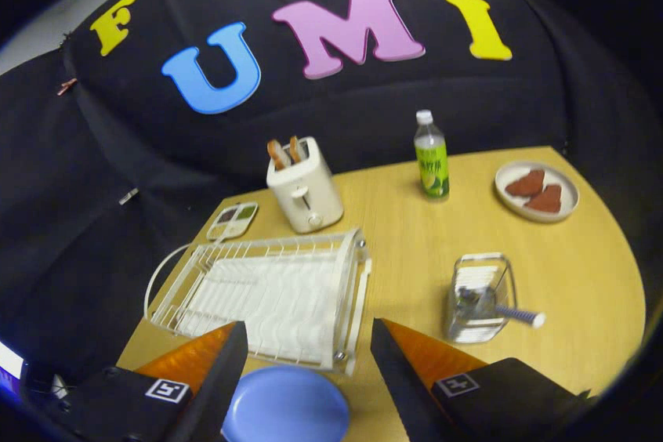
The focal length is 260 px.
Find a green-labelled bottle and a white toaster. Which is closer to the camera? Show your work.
Green-labelled bottle: at (429, 139), depth ≈ 41.1 cm
White toaster: at (300, 184), depth ≈ 48.9 cm
Depths: 41.1 < 48.9
Answer: green-labelled bottle
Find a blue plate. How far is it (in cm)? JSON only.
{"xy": [287, 415], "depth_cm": 25.6}
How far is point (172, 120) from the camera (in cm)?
72.9
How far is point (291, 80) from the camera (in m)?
0.60
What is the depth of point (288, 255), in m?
0.51
